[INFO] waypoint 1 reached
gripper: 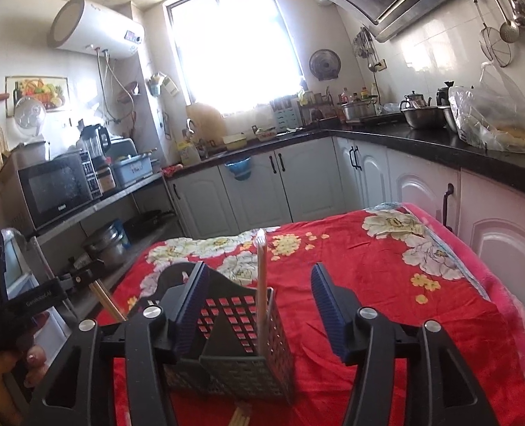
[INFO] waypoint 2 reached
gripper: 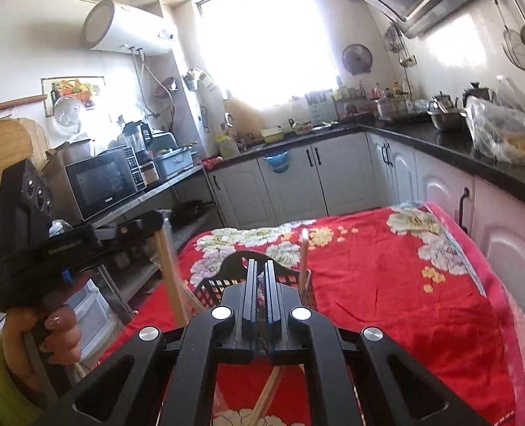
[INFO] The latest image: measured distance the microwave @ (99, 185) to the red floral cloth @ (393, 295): 1.18 metres
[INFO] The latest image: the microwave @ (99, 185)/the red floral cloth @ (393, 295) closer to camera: The red floral cloth
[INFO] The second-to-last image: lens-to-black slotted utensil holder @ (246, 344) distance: 0.25 metres
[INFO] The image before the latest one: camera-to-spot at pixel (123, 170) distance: 1.28 metres
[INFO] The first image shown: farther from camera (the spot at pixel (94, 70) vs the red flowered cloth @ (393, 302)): The spot at pixel (94, 70)
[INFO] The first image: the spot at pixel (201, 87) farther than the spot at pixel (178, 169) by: 0.36 metres
